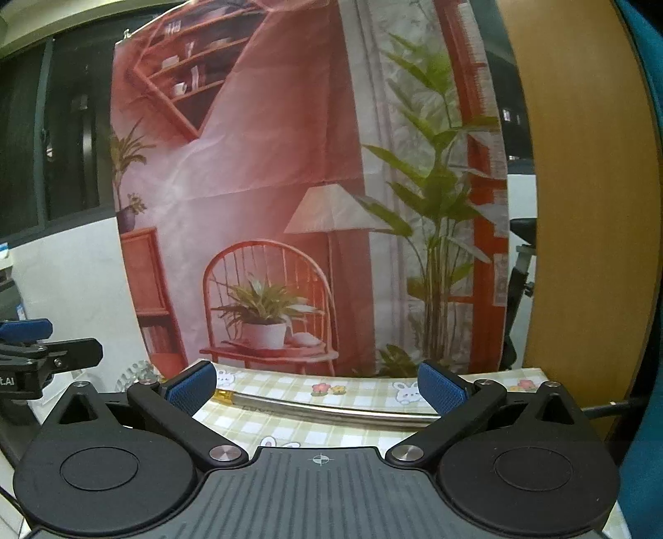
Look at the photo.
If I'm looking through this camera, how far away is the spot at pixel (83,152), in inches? 52.4 in
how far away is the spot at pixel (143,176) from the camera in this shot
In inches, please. 34.3 in
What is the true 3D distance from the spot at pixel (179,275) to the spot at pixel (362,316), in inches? 23.4 in
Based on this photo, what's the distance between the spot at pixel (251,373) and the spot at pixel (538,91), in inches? 38.6 in
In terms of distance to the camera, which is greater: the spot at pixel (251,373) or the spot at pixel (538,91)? the spot at pixel (251,373)
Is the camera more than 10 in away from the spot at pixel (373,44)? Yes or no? yes
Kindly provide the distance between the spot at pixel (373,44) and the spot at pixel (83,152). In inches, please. 67.9 in
